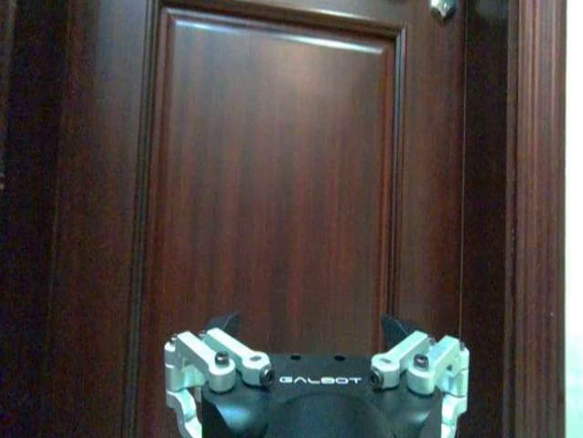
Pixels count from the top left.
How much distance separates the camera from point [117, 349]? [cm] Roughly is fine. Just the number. 46
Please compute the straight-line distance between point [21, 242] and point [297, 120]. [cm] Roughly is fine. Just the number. 42
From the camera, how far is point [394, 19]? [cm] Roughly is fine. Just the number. 55
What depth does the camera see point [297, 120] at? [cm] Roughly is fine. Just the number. 52
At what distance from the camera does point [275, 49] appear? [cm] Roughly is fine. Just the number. 52
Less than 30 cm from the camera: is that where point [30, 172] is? No.
